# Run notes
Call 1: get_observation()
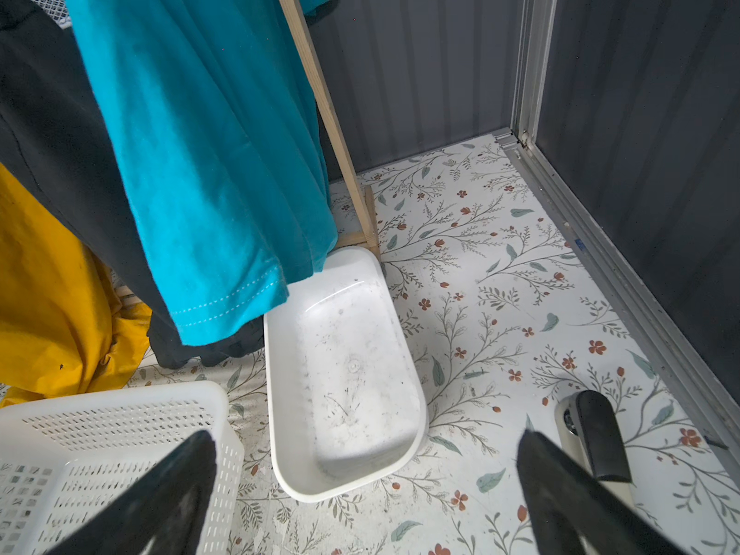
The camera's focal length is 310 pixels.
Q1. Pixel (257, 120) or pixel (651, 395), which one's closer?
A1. Pixel (257, 120)

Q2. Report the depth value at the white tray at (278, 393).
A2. 35.6cm

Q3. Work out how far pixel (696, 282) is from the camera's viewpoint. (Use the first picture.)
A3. 33.6cm

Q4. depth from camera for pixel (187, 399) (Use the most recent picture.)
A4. 34.1cm

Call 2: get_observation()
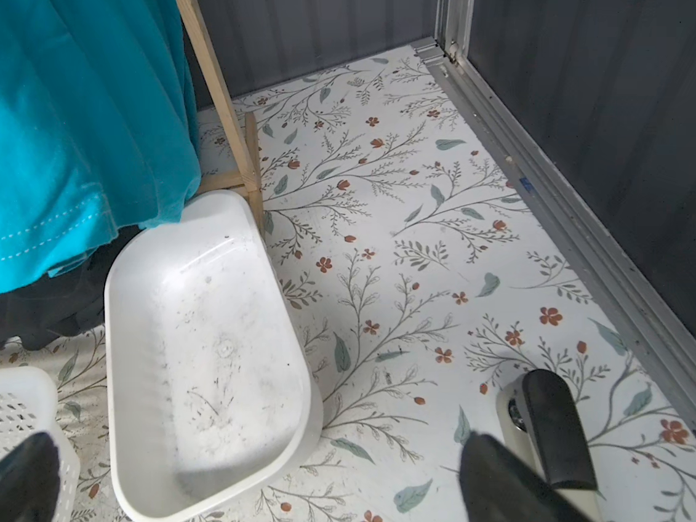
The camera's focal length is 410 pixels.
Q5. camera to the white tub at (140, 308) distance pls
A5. 41.3cm

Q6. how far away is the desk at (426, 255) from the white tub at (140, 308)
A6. 30.2cm

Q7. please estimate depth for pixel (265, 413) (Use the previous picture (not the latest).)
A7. 40.6cm

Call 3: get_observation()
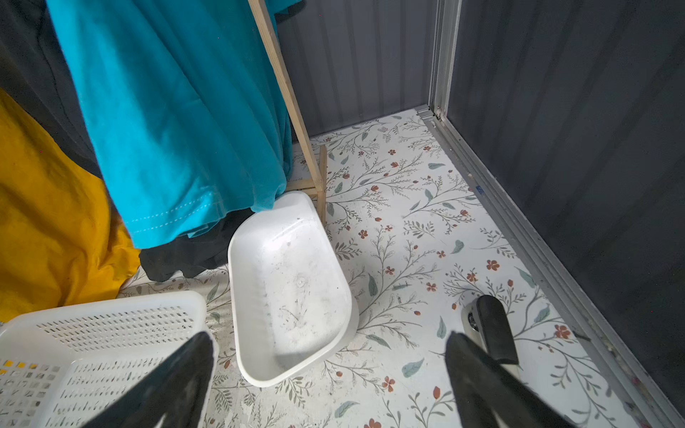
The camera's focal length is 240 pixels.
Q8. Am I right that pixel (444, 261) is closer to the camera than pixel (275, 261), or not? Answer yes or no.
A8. Yes

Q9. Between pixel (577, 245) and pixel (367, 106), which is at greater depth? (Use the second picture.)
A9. Pixel (367, 106)

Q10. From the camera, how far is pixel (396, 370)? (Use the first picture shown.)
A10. 37.9cm

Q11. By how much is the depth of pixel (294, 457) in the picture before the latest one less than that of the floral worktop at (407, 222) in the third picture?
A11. 14.0cm

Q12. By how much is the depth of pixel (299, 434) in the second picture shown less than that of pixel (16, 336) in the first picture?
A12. 13.2cm

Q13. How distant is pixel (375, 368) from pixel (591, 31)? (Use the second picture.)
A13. 35.4cm

